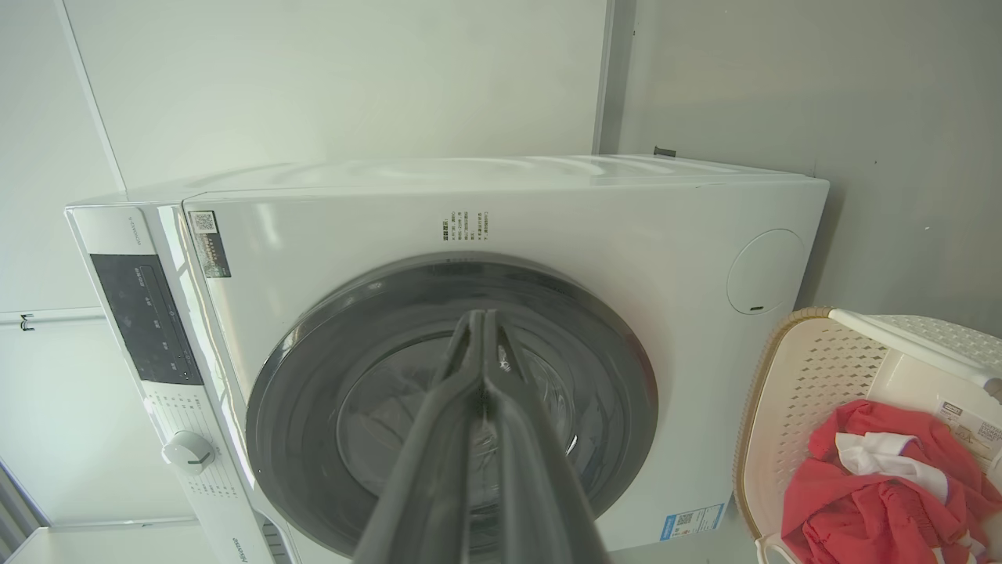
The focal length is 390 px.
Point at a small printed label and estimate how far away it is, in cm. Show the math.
Pixel: (693, 522)
Endpoints: (663, 528), (721, 515)
Size in the image = √((721 − 663)² + (528 − 515)²) = 59 px
Real size ≈ 10.5 cm
Depth = focal length × real size / size in the image = 390 × 10.5 / 59 = 69.4 cm
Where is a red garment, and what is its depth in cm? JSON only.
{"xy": [861, 519], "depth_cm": 34.1}
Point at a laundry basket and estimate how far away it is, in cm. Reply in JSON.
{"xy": [930, 347], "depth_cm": 26.1}
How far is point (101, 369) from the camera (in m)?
1.019
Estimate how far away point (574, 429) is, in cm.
51.3
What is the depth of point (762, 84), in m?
0.539
